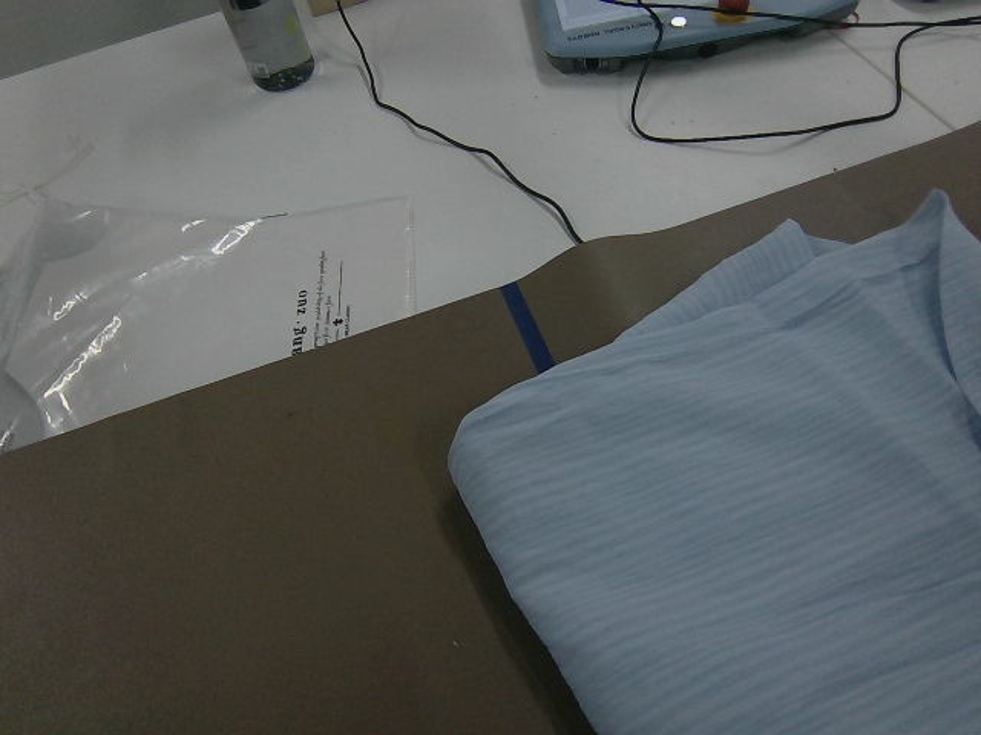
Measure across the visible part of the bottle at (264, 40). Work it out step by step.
True size ≈ 6.5 cm
Opposite edges: (241, 50), (301, 26)
Apparent size = √((301 − 241)² + (50 − 26)²) = 65 px
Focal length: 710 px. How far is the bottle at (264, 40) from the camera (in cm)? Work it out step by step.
Depth = focal length × true size ÷ apparent size = 710 × 6.5 ÷ 65 = 71.0 cm
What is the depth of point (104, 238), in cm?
59.8
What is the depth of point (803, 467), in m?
0.309
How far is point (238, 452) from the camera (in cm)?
36.6
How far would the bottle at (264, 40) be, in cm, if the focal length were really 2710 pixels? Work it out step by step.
Depth = focal length × true size ÷ apparent size = 2710 × 6.5 ÷ 65 = 271.0 cm
